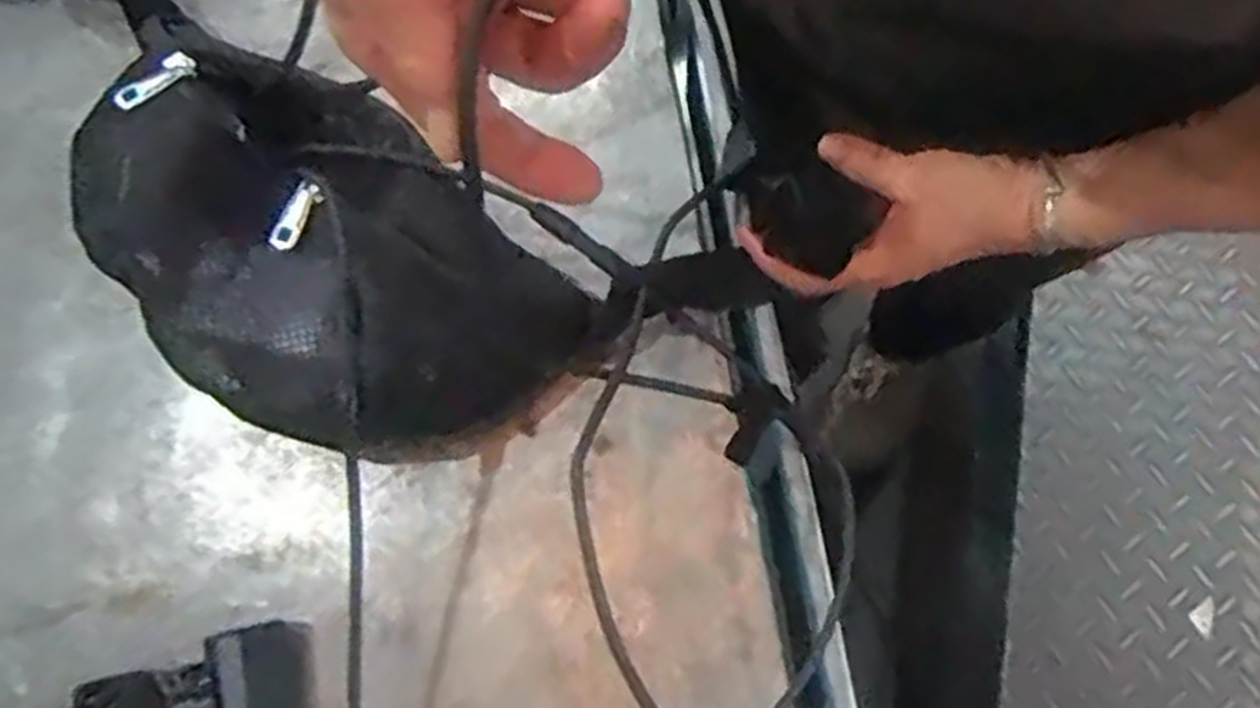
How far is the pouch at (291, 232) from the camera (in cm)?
45.4
